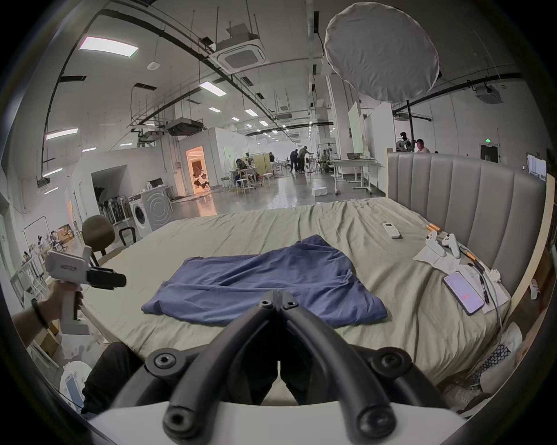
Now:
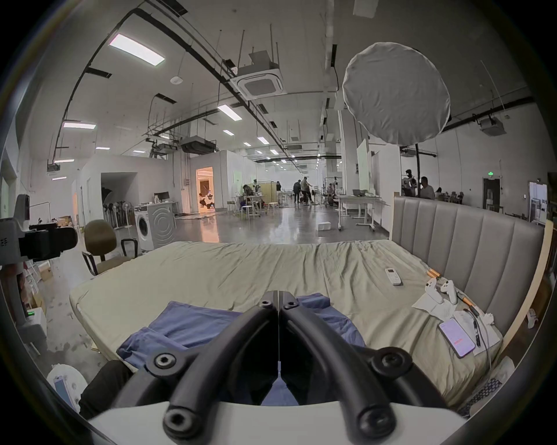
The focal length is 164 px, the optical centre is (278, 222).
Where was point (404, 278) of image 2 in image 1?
[403, 231]
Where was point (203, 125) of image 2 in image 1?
[187, 105]
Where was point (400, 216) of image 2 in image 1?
[395, 171]
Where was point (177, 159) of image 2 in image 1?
[166, 144]
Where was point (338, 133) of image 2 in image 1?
[328, 99]
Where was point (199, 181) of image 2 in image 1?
[190, 162]
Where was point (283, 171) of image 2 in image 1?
[275, 142]
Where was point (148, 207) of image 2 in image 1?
[142, 194]
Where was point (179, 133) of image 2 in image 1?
[164, 117]
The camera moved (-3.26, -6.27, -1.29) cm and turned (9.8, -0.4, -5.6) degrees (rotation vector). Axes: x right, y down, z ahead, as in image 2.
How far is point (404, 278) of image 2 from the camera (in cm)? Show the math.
In image 1: (403, 231)
Lens distortion: too large to triangulate
Depth ~ 59.5 cm
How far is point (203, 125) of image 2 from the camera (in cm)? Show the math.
In image 1: (187, 105)
Lens distortion: too large to triangulate
Depth ~ 649.4 cm
